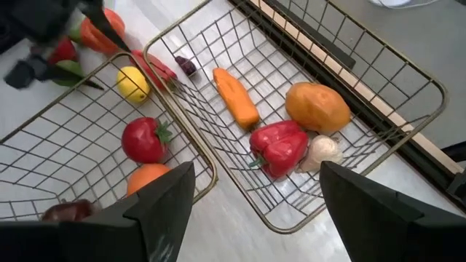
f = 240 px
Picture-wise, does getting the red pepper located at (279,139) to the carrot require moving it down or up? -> up
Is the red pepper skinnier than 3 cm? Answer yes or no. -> no
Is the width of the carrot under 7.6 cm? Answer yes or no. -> yes
